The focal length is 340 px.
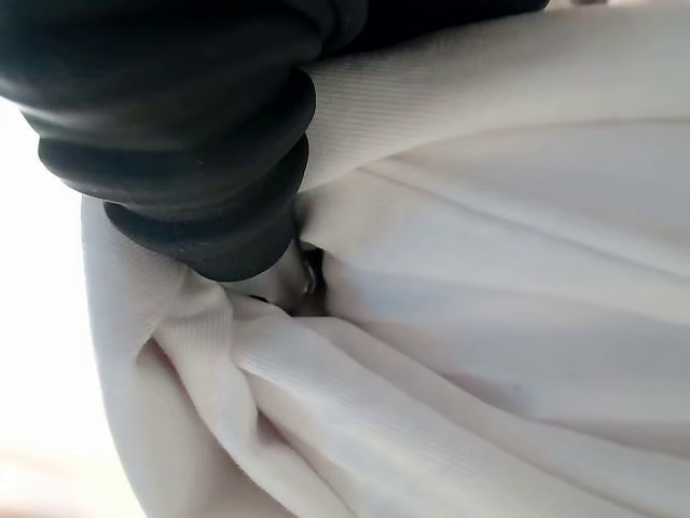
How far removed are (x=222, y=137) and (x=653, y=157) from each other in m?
0.105

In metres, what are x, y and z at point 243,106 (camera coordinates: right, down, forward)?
(-0.017, -0.032, 0.065)

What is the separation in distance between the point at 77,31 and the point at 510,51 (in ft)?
0.281

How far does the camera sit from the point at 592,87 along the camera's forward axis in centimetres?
8.3

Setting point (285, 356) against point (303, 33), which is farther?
point (285, 356)

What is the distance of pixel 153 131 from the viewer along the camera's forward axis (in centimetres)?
6.1

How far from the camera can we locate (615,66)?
0.263ft

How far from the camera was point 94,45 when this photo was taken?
0.047m

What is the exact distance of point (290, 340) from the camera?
0.083 m

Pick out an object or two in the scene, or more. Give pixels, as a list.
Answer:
- white garment (465, 324)

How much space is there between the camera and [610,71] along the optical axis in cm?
8.1

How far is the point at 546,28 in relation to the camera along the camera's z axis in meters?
0.079

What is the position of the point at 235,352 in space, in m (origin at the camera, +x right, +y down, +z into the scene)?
(-0.023, 0.019, 0.082)

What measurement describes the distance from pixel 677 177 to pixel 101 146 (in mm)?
133

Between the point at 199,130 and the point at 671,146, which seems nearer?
the point at 199,130

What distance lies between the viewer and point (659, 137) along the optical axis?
0.085 m

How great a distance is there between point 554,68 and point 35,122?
0.113m
